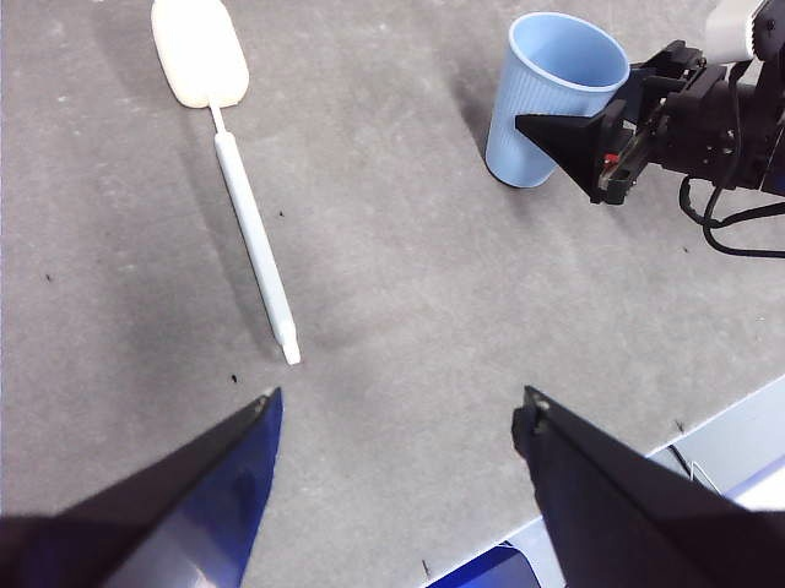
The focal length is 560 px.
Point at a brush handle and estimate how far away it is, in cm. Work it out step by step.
Pixel: (258, 244)
Endpoints: (222, 131), (295, 363)
Apparent span = sqrt((295 - 222)**2 + (363 - 131)**2) = 243 px
Actual span ~ 16.7 cm
Distance = focal length * actual span / apparent span = 560 * 16.7 / 243 = 38.5 cm
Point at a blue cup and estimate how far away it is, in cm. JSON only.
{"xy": [566, 66], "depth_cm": 40.8}
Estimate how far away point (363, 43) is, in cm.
48.8
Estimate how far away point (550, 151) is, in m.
0.391
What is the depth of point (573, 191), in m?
0.483
